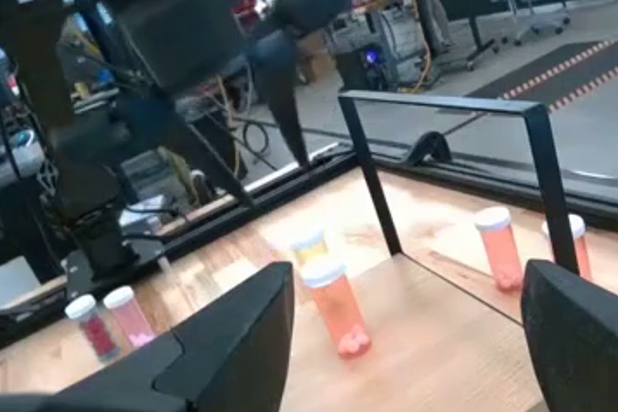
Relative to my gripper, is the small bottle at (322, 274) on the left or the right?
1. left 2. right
1. left
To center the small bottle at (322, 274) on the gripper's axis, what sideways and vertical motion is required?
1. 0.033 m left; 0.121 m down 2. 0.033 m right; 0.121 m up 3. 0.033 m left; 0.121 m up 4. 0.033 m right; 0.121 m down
1. 0.033 m left; 0.121 m down
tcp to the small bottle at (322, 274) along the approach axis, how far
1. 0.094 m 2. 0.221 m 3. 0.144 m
2. 0.221 m
